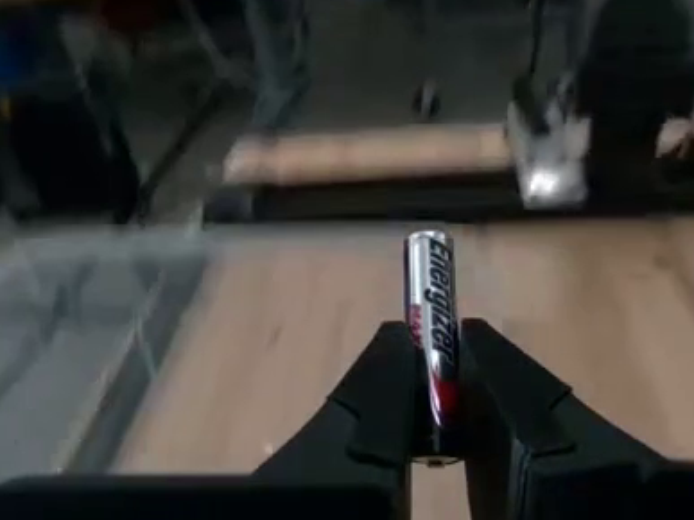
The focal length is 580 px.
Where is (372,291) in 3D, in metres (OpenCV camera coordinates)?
(0.020, 0.025, 0.459)

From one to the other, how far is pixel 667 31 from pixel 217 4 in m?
2.455

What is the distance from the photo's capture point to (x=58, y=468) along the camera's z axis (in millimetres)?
338

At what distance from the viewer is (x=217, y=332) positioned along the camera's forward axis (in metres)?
0.448

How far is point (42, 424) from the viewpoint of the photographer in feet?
1.057

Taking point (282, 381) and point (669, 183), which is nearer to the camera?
point (282, 381)

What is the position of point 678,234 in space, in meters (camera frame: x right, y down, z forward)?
(0.265, -0.021, 0.454)

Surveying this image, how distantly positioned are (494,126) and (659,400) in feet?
1.222

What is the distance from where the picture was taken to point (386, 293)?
0.454 m

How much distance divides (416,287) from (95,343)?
30.8 centimetres

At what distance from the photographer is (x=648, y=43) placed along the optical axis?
1.315 ft

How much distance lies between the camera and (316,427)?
67 mm

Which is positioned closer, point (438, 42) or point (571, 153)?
point (571, 153)

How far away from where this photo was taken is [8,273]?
0.295 metres

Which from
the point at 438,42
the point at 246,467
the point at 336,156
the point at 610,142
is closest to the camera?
the point at 246,467

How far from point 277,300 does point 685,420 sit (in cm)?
29.2

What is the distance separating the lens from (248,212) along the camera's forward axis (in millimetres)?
539

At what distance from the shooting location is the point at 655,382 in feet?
1.157

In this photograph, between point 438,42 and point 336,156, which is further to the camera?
point 438,42

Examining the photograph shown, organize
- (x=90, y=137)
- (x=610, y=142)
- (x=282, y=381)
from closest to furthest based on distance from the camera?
(x=282, y=381), (x=610, y=142), (x=90, y=137)

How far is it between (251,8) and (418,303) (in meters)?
2.597

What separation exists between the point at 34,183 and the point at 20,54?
0.748 m

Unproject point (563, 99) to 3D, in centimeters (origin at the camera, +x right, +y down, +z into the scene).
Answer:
(17.5, -12.9, 45.9)
